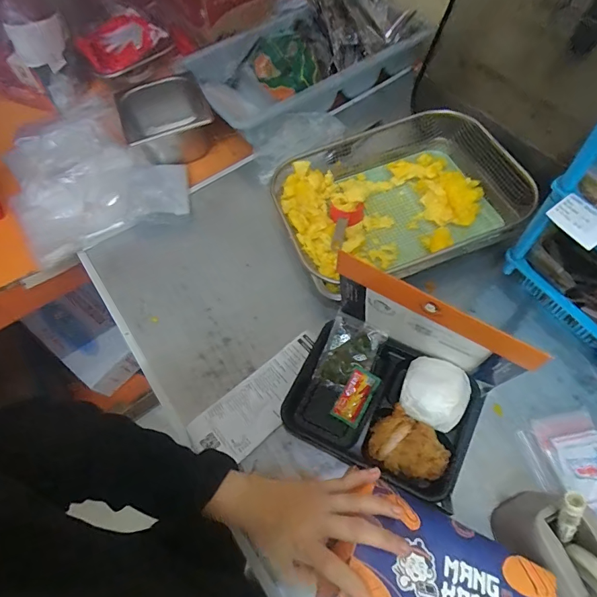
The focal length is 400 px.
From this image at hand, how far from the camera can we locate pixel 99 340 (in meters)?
1.134

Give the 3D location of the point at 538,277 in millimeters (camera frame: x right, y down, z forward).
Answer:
(333, -29, 558)

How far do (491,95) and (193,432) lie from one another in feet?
2.953

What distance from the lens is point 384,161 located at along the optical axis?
73.1 centimetres

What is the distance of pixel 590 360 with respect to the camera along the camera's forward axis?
1.787ft

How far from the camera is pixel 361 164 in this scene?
734 mm

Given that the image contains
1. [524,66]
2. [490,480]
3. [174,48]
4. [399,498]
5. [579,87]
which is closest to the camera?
[399,498]

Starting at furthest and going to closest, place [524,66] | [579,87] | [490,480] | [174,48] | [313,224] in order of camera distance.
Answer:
[174,48], [524,66], [579,87], [313,224], [490,480]

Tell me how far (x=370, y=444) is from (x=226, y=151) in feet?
2.019

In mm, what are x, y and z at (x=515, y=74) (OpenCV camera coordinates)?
(441, -454, 814)

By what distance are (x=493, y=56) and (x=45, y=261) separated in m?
0.948

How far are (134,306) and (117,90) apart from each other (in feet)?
1.749

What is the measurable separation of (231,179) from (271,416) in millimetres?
442

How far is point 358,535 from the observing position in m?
0.345

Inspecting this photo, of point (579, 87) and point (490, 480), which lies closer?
point (490, 480)

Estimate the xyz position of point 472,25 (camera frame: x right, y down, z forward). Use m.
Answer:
(0.357, -0.560, 0.824)

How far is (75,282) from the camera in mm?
705

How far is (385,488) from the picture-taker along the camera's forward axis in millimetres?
383

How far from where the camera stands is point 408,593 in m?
0.329

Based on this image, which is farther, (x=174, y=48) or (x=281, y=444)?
(x=174, y=48)

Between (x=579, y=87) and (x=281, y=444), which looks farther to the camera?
(x=579, y=87)

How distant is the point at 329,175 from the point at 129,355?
2.525ft

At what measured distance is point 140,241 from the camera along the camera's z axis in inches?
26.44
